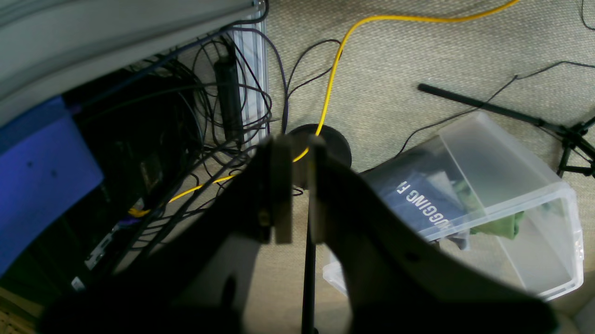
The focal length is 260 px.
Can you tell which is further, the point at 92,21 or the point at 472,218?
the point at 472,218

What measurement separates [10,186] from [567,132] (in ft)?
3.175

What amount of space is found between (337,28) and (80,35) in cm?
51.4

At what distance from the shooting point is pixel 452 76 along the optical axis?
59.4 centimetres

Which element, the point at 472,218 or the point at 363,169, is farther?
the point at 363,169

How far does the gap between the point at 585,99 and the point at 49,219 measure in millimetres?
957

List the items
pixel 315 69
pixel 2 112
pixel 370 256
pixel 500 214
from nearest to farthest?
1. pixel 370 256
2. pixel 2 112
3. pixel 500 214
4. pixel 315 69

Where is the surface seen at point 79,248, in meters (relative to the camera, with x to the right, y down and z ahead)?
(-0.340, 0.127, 0.392)

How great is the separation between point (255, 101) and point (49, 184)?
0.551 metres

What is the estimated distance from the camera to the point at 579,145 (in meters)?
0.630

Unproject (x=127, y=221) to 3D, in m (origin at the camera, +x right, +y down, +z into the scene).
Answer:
(-0.335, 0.107, 0.499)

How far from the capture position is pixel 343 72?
608 mm

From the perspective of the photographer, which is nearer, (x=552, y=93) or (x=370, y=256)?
(x=370, y=256)

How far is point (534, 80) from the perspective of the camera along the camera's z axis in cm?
58.3

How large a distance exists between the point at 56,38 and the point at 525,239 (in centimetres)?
102.3

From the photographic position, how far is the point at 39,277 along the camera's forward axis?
330mm

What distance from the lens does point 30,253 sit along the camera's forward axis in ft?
1.036

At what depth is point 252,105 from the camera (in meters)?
0.643

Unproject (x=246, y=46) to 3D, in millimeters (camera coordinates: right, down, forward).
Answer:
(-115, -273, 571)

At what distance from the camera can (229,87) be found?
60.1 cm

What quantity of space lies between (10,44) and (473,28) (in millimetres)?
695

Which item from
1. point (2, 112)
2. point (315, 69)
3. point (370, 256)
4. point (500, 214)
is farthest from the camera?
point (315, 69)

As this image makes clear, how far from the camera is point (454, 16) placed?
52.3 cm
